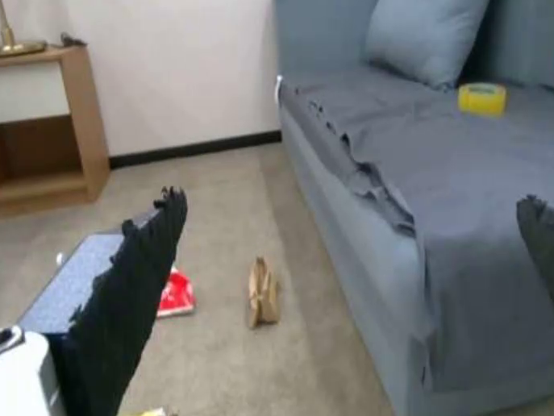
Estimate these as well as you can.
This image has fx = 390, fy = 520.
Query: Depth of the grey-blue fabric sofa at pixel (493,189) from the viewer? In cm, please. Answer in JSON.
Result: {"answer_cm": 62.1}
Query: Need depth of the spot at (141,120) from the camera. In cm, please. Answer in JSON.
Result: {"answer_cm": 190.7}
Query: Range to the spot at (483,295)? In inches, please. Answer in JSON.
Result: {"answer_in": 20.8}
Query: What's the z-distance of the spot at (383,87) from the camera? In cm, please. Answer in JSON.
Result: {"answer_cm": 124.6}
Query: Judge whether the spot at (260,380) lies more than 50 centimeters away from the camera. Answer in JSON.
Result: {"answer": true}
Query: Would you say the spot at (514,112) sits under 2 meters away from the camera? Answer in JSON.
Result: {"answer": true}
